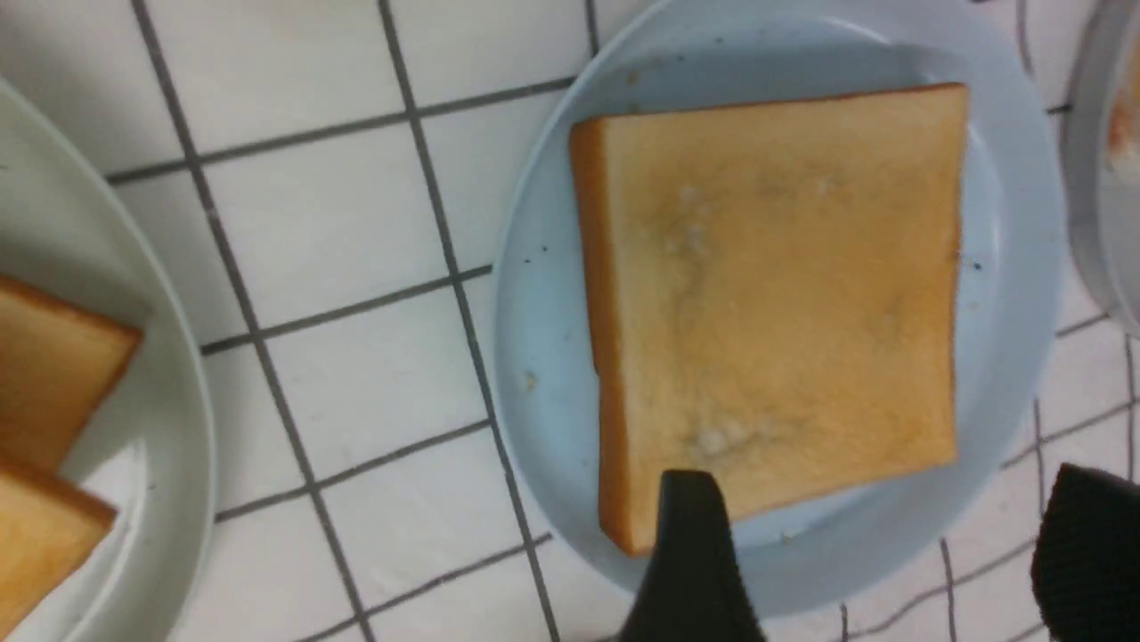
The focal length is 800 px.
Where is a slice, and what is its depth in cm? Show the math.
Position in the image: (769, 210)
Endpoints: (767, 103), (799, 500)
Size in pixels = sqrt((799 - 767)^2 + (500 - 103)^2) = 398 px
Actual size ≈ 11.6 cm
Depth = focal length * actual size / size in pixels = 800 * 11.6 / 398 = 23.3 cm
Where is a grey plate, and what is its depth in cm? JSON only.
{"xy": [1102, 199], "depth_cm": 28.3}
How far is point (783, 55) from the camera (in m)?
0.23
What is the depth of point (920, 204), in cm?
23.9
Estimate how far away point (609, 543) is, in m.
0.23
